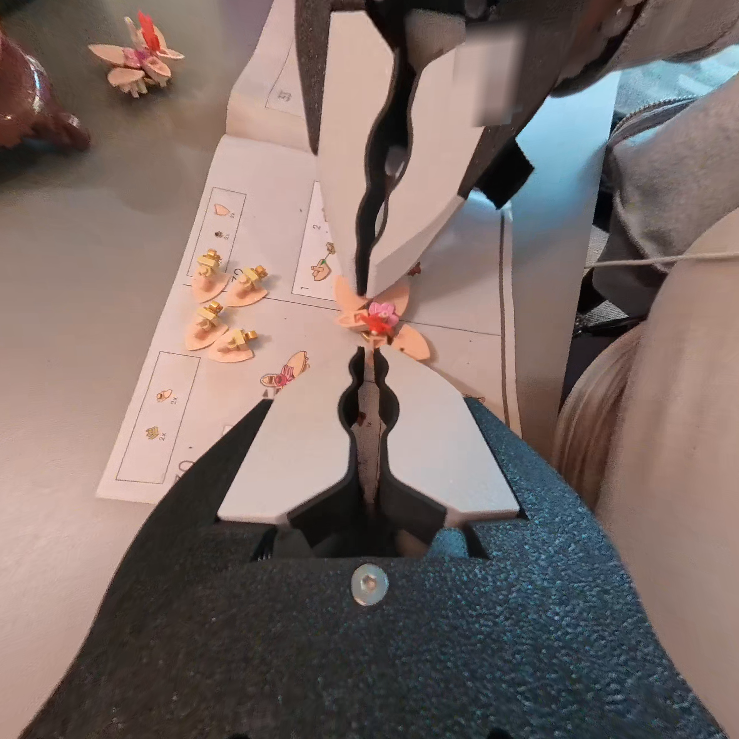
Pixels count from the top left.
1. For this photo, is the table @ (79, 248) or the finished flower @ (136, 56) closer to the camera?
the table
2. Between the point at (684, 435) and the point at (504, 3), which is at greater depth?
the point at (684, 435)
3. If I'm looking through this camera, how far away is the open instruction booklet @ (280, 320)? Report lengths in cm.
15.4 cm
4. Guess how far the half-built flower @ (376, 320) is from the lens. Report lengths in cm.
14.8 cm
5. If I'm looking through this camera, how far away is the point at (147, 315)? Report lengths in cm.
14.5 cm
6. camera to the point at (218, 5) distance pls
Report lengths in cm.
21.4 cm
7. I'm checking: the point at (20, 591) further than 8 cm from the camera? Reply YES or NO.
YES
